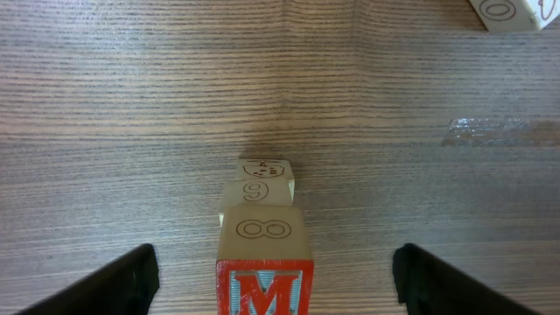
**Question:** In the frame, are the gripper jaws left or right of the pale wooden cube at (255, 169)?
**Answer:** Right

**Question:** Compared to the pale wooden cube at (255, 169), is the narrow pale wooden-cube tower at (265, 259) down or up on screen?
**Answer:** Down

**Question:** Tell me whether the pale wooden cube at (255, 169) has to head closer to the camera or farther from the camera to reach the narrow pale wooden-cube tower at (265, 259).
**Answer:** Closer

